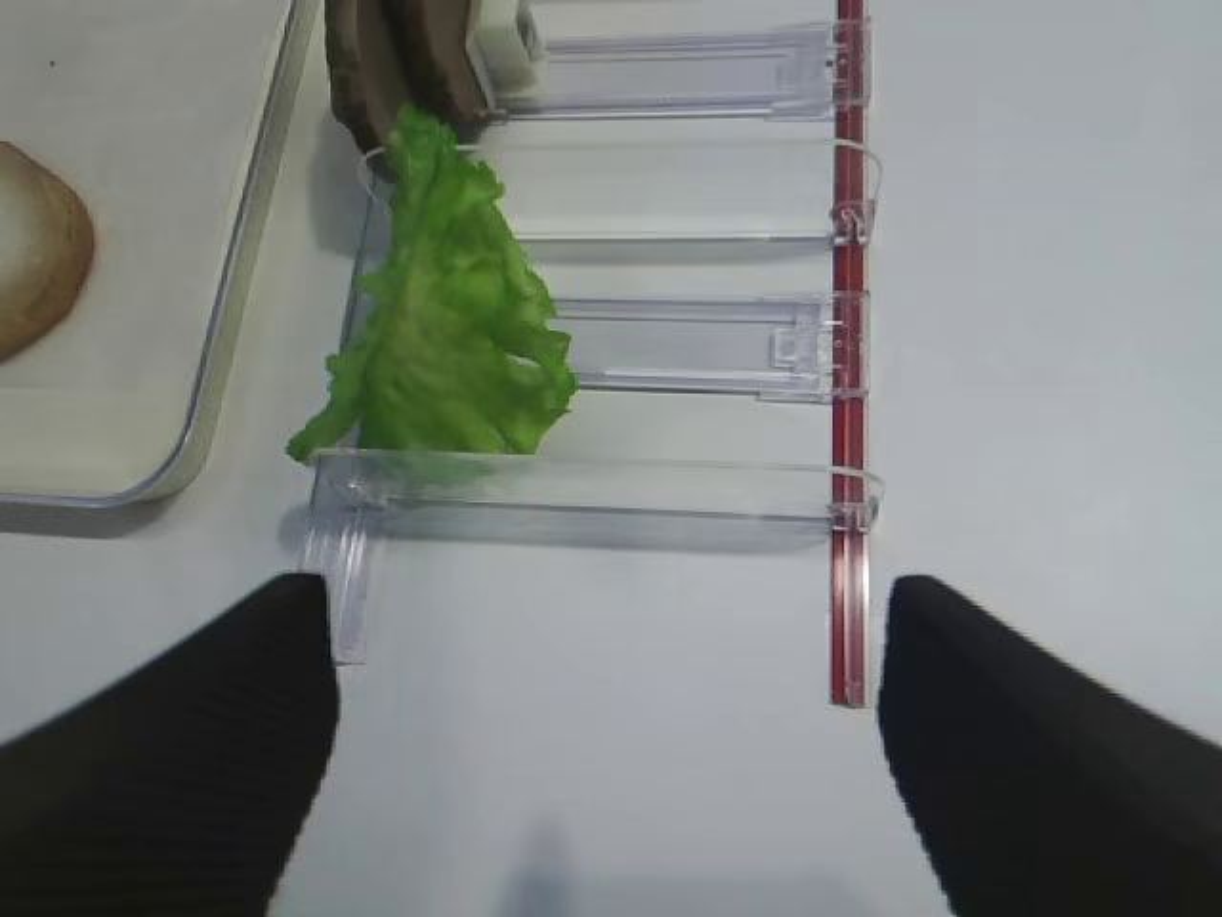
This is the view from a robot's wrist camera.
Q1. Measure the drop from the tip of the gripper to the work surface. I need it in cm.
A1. 18 cm.

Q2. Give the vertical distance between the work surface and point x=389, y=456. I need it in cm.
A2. 2 cm.

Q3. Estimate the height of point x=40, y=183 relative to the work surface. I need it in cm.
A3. 2 cm.

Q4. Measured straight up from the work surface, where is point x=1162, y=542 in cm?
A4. 0 cm.

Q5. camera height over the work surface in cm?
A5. 30 cm.

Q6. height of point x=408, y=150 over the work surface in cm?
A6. 10 cm.

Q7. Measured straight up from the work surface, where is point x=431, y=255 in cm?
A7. 8 cm.

